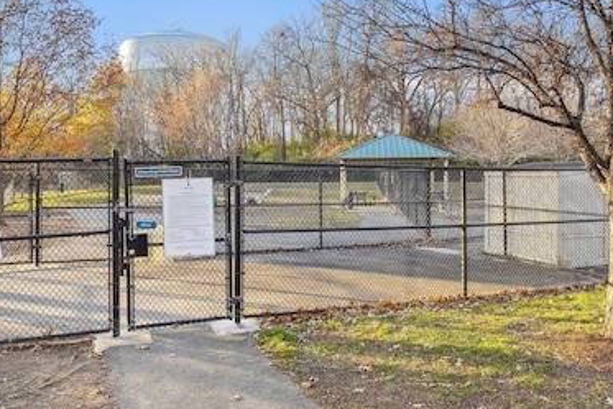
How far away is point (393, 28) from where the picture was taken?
6.15 meters

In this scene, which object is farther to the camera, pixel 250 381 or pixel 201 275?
pixel 201 275

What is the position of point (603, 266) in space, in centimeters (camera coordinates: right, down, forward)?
(563, 116, 1123)

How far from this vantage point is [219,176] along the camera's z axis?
1732 cm

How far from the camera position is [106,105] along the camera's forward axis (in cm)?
1614

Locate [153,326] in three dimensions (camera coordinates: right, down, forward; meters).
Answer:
(-1.72, 1.36, 6.60)

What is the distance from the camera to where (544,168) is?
36.7ft

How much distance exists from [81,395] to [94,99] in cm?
1270

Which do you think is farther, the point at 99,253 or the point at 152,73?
the point at 152,73

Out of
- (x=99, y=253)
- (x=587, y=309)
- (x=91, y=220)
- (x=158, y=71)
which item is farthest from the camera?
(x=158, y=71)

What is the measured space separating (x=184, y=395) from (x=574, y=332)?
423cm

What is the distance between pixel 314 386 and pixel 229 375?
794 mm

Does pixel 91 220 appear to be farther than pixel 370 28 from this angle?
Yes

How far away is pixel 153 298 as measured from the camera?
8449mm

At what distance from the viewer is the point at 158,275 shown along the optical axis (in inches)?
413

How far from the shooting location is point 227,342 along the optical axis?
20.3ft

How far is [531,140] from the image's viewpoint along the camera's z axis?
3076cm

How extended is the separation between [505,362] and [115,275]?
13.0 ft

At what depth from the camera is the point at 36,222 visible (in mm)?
10662

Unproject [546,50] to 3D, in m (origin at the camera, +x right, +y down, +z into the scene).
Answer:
(2.40, -1.56, 5.81)

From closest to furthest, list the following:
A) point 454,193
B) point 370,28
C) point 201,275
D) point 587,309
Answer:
point 370,28, point 587,309, point 201,275, point 454,193

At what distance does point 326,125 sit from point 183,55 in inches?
529

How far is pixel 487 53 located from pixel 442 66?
2.15 ft
